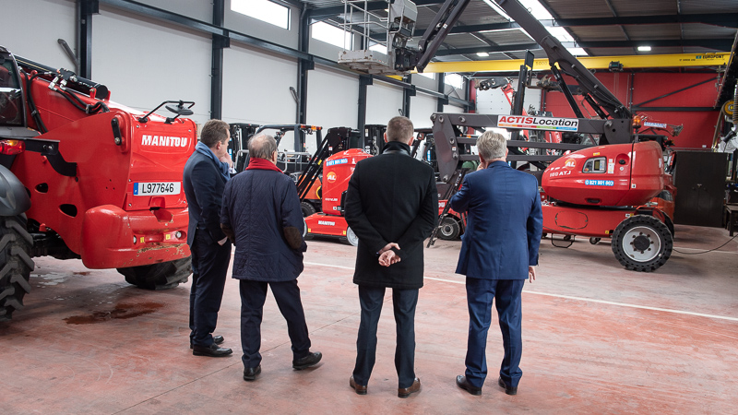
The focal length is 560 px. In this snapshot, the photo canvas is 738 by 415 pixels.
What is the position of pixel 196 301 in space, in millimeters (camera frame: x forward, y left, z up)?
(4109, 1278, -692)

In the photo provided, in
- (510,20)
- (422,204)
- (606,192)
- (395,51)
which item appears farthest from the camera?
(510,20)

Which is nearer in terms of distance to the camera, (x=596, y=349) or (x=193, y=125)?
(x=596, y=349)

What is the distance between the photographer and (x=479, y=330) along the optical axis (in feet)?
11.8

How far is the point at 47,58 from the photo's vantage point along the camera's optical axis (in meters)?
11.5

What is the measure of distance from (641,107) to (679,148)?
2.62 meters

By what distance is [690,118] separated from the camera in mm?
26234

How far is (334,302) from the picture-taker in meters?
5.82

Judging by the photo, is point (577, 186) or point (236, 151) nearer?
point (577, 186)

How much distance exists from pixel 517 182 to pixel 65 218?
388 cm

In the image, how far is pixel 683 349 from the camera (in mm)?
4648

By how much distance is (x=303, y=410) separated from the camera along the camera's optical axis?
3275 mm

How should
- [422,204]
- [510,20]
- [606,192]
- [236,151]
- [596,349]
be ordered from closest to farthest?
1. [422,204]
2. [596,349]
3. [606,192]
4. [236,151]
5. [510,20]

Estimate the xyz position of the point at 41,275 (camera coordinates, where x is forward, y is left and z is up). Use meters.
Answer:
(6.64, 3.92, -0.81)

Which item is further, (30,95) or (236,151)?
(236,151)

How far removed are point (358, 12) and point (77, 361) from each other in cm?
1749

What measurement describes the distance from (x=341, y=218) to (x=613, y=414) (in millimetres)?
7268

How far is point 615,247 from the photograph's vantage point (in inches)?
332

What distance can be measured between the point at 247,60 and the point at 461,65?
36.6 ft

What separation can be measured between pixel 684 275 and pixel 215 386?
7.21 meters

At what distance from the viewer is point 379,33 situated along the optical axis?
891 inches

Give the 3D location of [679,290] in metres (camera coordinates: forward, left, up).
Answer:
(7.05, -3.93, -1.06)

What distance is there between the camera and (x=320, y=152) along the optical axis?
1114cm
